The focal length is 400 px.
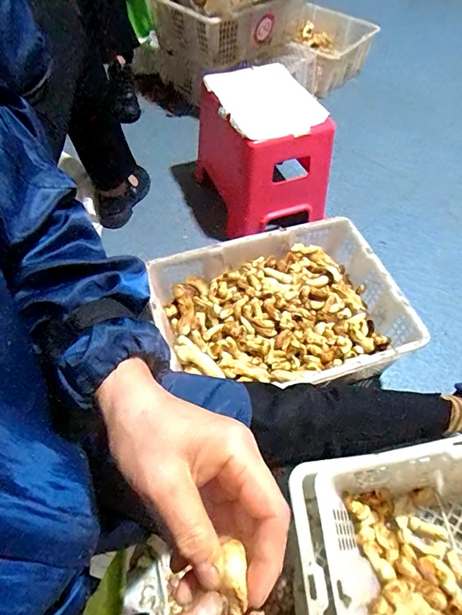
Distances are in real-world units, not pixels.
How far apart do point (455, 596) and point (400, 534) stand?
0.08 meters

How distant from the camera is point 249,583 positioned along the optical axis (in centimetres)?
20.3

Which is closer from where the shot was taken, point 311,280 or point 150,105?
point 311,280

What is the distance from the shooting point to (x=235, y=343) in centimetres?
81.3

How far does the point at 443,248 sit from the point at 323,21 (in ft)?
3.00

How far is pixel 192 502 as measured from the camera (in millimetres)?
209

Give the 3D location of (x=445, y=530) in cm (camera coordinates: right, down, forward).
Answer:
(27.2, 28.3, 50.5)

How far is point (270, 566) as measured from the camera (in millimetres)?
199

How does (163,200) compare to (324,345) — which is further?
(163,200)

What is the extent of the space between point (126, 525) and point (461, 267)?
103.8cm

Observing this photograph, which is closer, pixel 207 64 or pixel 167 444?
pixel 167 444

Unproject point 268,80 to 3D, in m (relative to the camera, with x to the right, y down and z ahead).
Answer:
(0.089, -0.546, 0.957)

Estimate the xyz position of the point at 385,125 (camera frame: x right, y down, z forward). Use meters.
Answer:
(0.526, -0.619, 1.352)

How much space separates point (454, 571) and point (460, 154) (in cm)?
118.9

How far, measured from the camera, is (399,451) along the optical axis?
16.82 inches

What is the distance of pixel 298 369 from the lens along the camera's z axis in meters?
0.80

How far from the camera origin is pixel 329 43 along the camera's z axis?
140.4 centimetres

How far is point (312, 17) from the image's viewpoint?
1.41 m

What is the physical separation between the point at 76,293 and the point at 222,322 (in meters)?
0.57

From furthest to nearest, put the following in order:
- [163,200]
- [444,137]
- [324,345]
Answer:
[444,137] → [163,200] → [324,345]

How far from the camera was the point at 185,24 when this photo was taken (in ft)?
3.66

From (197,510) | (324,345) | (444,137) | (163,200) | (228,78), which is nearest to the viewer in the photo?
(197,510)

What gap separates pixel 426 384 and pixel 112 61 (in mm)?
1301
